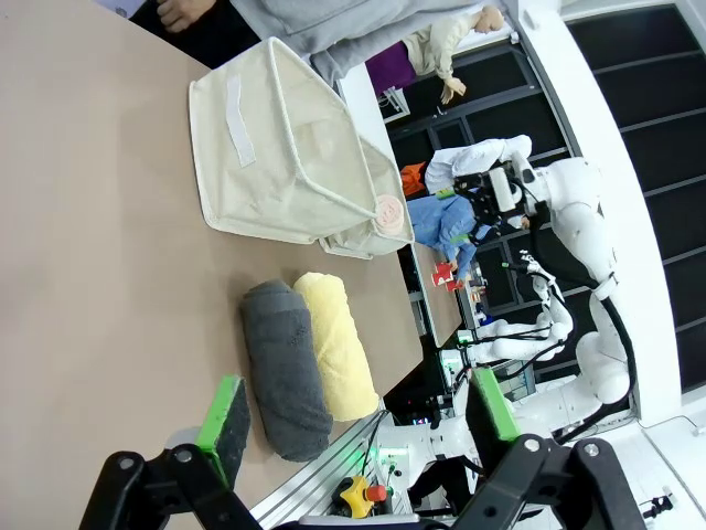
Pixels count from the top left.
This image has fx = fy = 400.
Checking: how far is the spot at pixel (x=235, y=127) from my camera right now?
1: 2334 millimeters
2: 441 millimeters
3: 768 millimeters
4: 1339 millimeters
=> 2: 441 millimeters
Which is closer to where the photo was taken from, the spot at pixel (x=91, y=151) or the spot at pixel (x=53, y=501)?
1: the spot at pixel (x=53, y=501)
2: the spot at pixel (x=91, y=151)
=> 1: the spot at pixel (x=53, y=501)
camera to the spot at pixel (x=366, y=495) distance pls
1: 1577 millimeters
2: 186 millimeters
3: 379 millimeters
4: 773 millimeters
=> 4: 773 millimeters
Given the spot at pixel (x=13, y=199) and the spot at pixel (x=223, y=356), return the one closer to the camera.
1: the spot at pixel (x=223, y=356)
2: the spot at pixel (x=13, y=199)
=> 2: the spot at pixel (x=13, y=199)
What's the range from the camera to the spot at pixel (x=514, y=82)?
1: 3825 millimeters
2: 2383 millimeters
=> 1: 3825 millimeters
